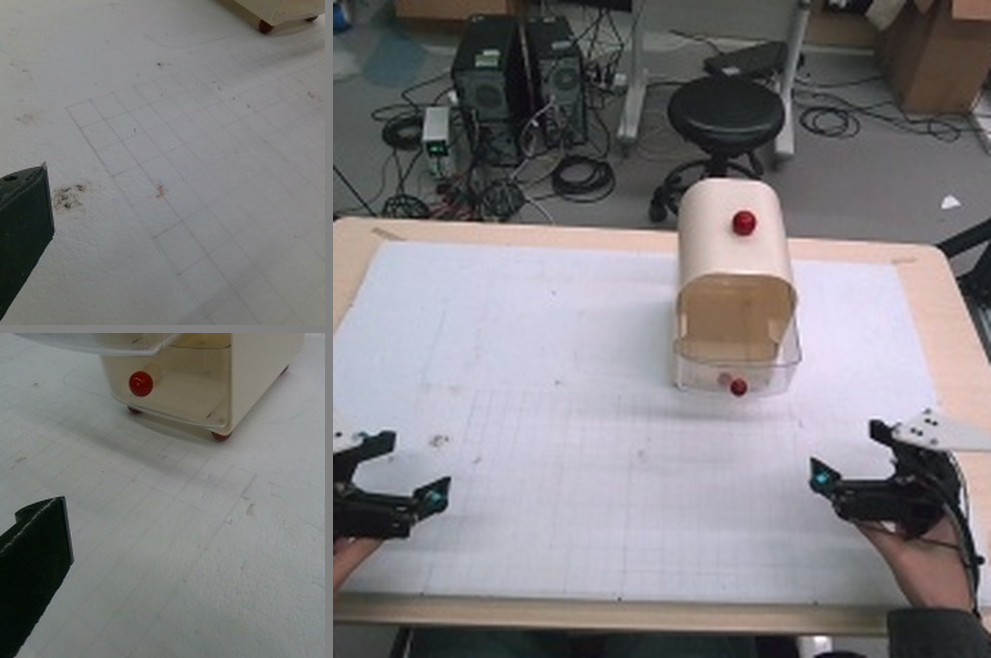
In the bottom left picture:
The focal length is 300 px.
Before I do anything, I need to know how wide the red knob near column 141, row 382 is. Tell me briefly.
roughly 1.6 cm
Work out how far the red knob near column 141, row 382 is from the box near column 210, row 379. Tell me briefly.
About 4.8 cm.
